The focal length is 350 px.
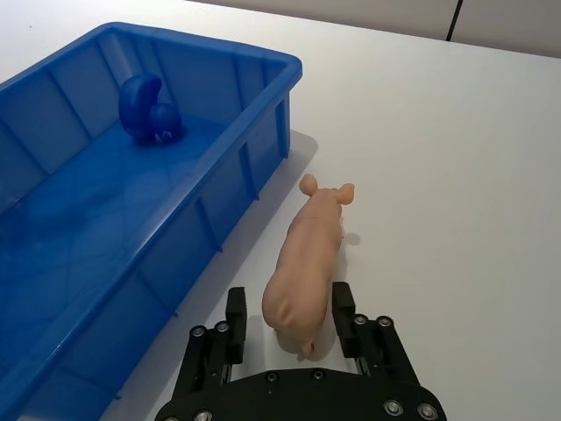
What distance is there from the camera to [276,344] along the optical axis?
18.4cm

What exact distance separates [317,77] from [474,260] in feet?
0.746

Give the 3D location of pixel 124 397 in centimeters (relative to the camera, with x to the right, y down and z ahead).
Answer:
(-7.7, 9.3, 17.0)

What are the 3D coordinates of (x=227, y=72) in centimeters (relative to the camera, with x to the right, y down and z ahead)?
(-3.9, -10.3, 25.7)

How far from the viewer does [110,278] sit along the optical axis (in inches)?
5.27

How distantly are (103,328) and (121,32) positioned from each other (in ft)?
0.778

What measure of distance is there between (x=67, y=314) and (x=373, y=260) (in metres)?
0.161

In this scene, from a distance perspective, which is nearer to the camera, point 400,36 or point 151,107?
point 151,107

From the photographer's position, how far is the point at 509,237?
0.708 feet

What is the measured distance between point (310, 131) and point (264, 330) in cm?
17.2

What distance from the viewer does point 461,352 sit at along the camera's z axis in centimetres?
17.6

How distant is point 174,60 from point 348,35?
21.6 centimetres

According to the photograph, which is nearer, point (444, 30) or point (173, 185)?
point (173, 185)

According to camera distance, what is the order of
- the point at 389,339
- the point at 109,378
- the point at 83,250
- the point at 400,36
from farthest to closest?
the point at 400,36
the point at 83,250
the point at 109,378
the point at 389,339

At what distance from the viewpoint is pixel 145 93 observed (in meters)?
0.264

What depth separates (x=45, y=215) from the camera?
244 millimetres

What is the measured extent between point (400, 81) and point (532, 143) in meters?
0.126

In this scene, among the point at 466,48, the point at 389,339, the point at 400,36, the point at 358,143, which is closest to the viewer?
the point at 389,339

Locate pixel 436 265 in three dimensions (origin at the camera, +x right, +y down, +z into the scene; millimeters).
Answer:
(95, 33, 208)

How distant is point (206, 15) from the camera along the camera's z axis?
44.3 cm

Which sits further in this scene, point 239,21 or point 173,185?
point 239,21

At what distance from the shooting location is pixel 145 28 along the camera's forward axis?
269 millimetres

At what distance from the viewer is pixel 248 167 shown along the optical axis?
0.215 m
